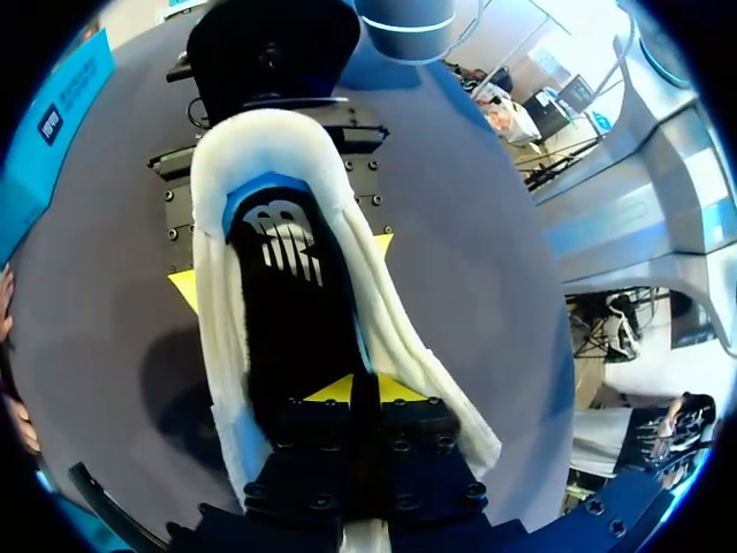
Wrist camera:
Judging by eye, the black insole at pixel <294, 311> is 4.8 in from the camera.
Of point <332, 80> and point <570, 263>, the one in front from the camera's view is point <332, 80>.
As the crow flies, the black insole at pixel <294, 311> to point <416, 368> is 2.6 in.
The camera sees point <369, 212> at a depth of 4.7 in.
The Euclidean distance from point <443, 182> to point <570, 263> measures 19.8 in.
